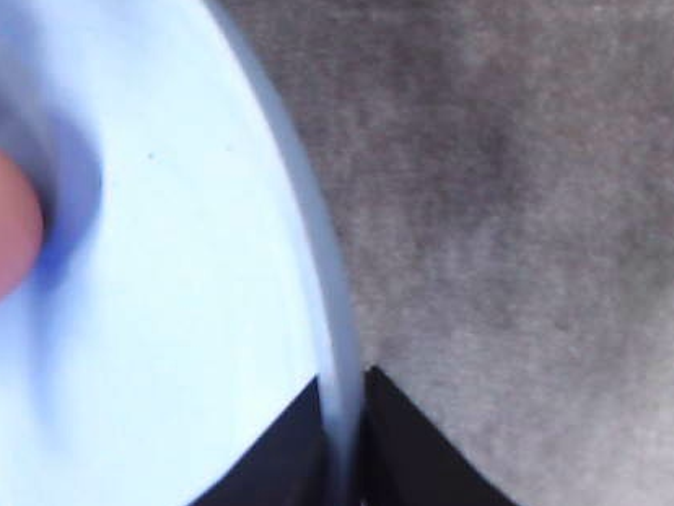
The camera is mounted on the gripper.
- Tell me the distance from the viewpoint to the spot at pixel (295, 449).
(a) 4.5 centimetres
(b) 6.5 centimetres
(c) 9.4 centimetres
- c
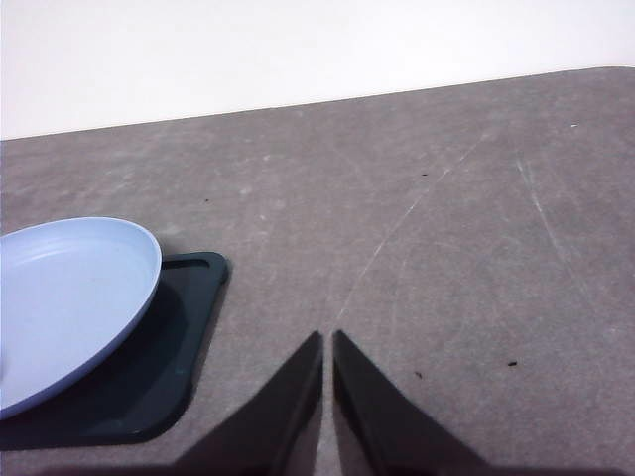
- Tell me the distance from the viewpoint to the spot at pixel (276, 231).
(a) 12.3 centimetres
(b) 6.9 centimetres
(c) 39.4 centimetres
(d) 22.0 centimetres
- c
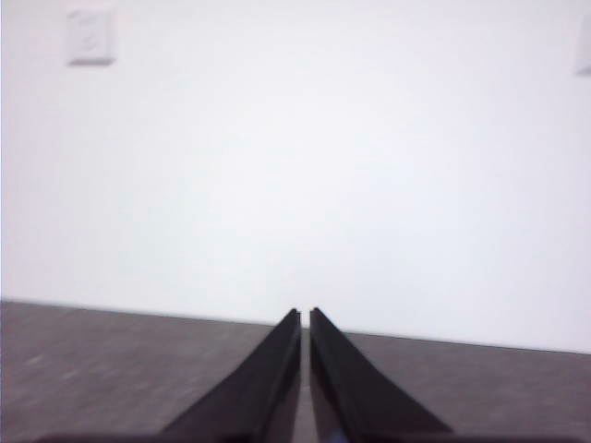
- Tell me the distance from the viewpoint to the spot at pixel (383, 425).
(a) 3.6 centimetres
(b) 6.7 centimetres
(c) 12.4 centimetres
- b
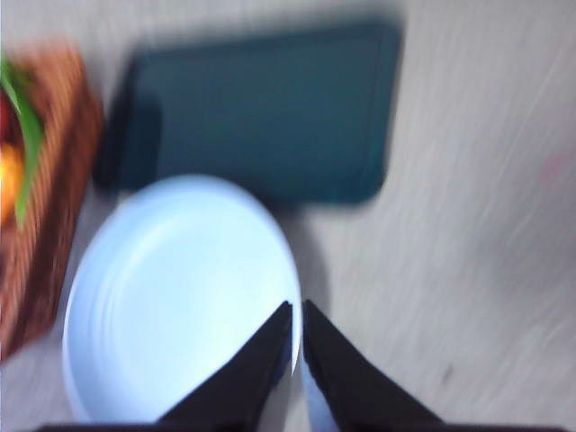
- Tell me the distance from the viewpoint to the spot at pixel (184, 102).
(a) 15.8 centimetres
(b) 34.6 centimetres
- b
